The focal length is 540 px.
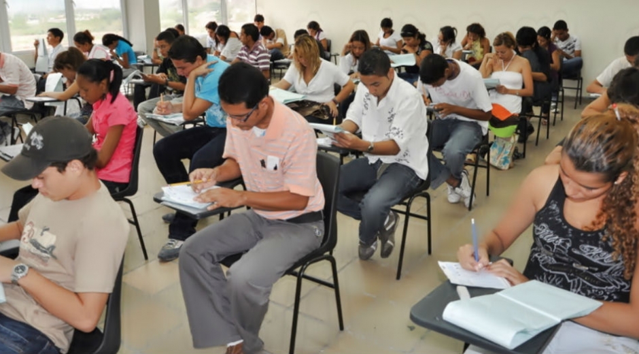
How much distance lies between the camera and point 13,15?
7.62 meters

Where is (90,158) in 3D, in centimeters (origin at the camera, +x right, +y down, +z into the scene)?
(-65, -5, 153)

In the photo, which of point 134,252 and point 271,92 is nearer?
point 134,252

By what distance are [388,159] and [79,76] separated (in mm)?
1708

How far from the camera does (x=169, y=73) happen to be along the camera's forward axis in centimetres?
481

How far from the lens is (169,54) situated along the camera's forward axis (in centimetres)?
334

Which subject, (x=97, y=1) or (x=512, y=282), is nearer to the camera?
(x=512, y=282)

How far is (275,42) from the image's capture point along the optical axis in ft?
34.2

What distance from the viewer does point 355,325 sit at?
247cm

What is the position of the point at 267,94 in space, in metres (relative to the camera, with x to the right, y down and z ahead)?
(-0.20, -0.31, 2.05)

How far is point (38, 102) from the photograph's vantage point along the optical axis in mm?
4613

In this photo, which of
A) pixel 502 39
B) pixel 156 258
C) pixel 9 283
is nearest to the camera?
pixel 9 283

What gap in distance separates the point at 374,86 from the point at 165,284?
1.52 m

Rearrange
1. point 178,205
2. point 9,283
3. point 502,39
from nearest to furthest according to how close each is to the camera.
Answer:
point 9,283, point 178,205, point 502,39

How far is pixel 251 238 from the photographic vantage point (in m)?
2.17

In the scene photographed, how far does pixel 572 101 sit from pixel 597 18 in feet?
4.02

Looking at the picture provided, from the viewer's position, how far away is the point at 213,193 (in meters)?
1.98

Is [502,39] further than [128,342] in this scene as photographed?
Yes

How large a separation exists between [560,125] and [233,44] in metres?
4.69

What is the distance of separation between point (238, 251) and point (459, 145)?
1.97 metres

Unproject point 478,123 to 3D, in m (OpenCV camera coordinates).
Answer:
(1.12, -0.37, 3.80)

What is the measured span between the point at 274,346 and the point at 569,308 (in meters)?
1.40

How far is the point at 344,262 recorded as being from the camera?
3.09 meters
